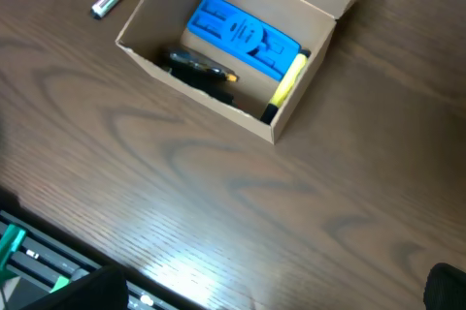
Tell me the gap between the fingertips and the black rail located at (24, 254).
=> 43.4 cm.
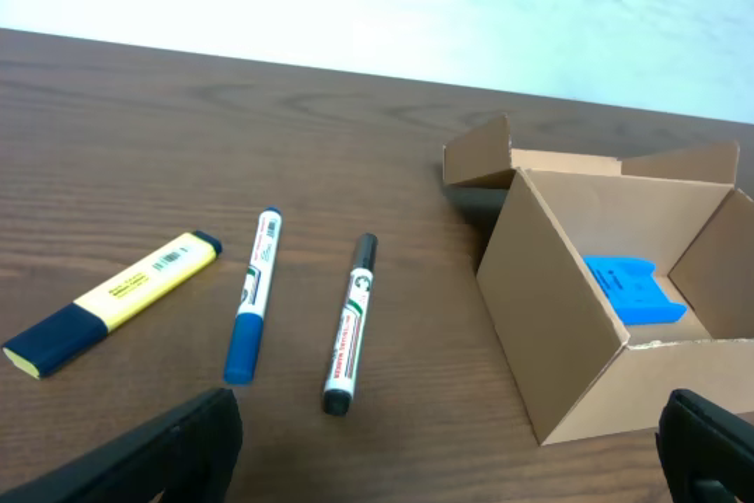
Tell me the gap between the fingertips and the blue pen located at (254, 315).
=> 19.9 cm.
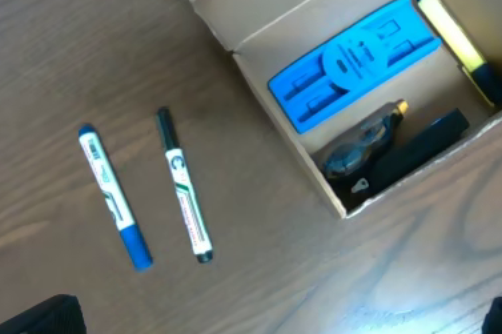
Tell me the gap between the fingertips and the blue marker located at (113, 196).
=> 31.5 cm.
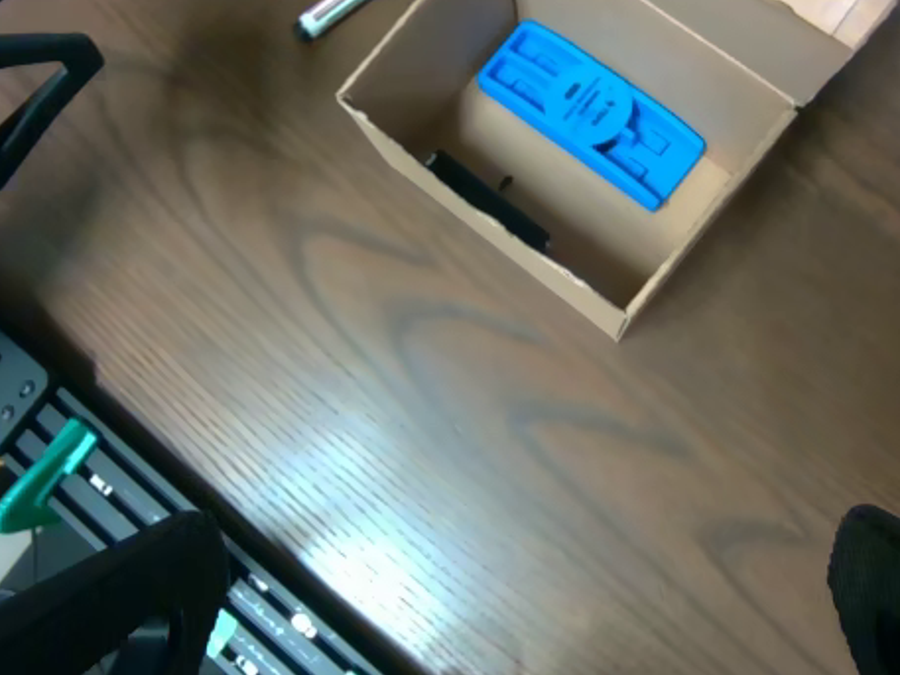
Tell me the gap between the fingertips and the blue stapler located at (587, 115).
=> 33.9 cm.
